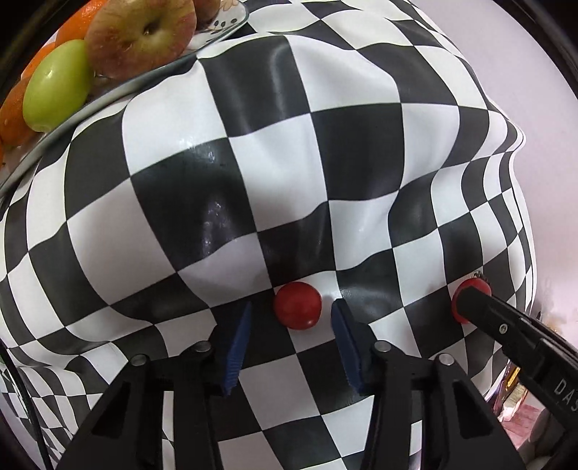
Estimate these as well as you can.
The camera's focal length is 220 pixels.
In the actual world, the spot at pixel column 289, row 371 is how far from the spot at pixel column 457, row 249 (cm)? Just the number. 15.7
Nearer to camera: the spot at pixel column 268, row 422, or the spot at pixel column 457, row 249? spot at pixel column 268, row 422
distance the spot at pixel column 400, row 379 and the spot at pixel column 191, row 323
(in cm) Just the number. 12.3
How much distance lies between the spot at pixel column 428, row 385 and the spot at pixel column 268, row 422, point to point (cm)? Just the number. 11.6
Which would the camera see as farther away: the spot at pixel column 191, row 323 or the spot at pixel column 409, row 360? spot at pixel column 191, row 323
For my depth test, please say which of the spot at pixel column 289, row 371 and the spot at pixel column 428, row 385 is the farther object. spot at pixel column 289, row 371
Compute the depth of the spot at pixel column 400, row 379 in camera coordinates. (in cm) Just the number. 6.2
